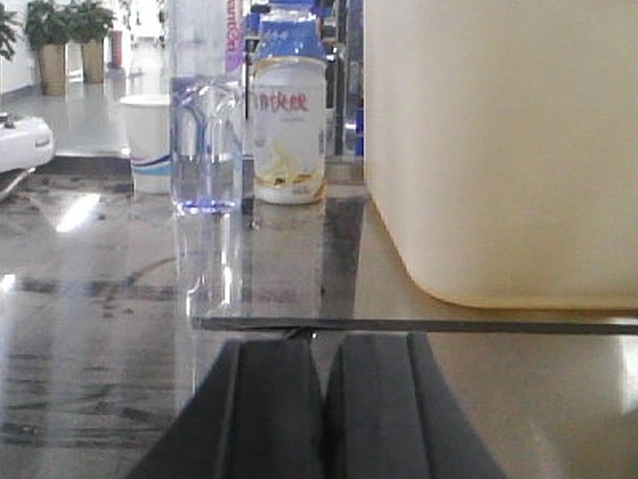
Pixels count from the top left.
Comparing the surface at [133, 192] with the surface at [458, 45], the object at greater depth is the surface at [133, 192].
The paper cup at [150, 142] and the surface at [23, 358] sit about 33.2 centimetres from each other.
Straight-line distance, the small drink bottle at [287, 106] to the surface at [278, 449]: 57.0 centimetres.
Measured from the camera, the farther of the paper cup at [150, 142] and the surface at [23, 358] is the paper cup at [150, 142].
